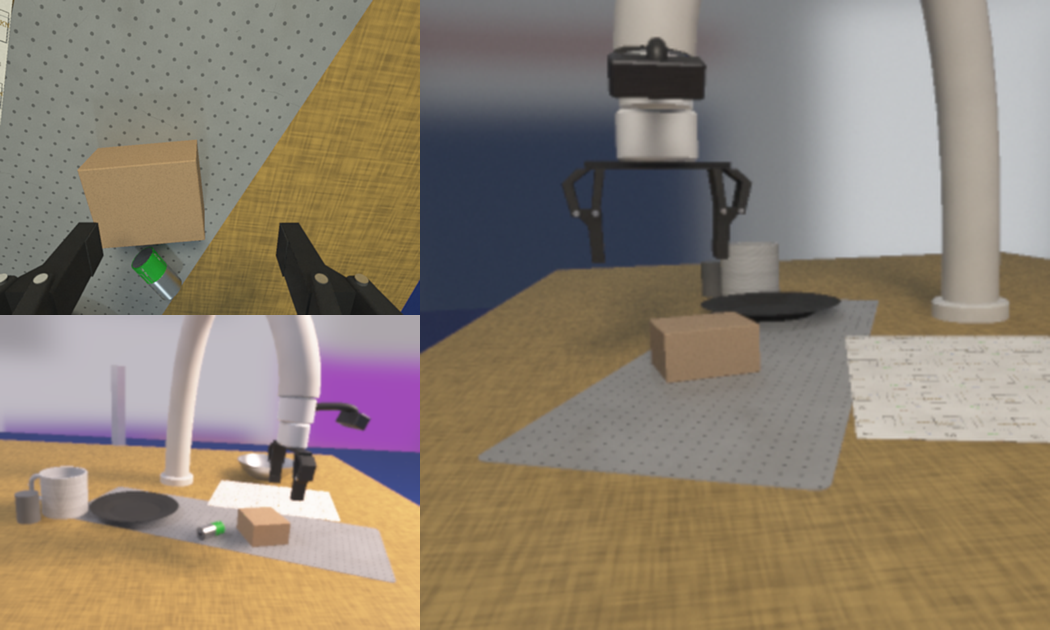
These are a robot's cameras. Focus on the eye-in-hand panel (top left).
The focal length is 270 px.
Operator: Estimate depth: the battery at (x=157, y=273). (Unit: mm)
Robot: 260 millimeters.
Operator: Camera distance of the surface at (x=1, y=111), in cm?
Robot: 21.8 centimeters.
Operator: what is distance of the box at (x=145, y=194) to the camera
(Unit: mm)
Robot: 202 millimeters.
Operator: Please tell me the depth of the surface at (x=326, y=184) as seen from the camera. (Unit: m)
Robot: 0.254 meters.
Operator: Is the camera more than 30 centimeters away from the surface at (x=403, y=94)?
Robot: No.
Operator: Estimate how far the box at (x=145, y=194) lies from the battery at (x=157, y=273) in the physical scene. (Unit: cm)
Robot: 10.2 centimeters.
